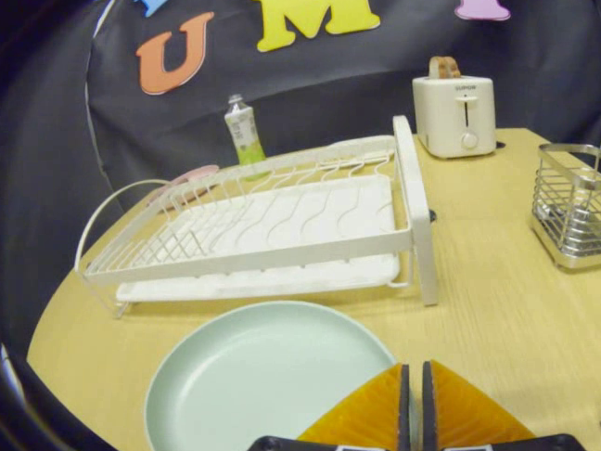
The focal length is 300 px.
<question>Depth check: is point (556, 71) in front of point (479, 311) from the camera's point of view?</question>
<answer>No</answer>
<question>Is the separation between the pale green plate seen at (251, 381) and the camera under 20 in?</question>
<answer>Yes</answer>
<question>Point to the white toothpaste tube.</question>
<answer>I can't tell, because I don't see any white toothpaste tube.</answer>
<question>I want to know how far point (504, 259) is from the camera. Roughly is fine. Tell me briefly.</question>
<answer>It's about 9 in away.</answer>
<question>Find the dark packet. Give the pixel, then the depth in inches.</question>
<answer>No dark packet in view, so I can't say.</answer>
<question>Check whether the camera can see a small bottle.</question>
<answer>Yes</answer>
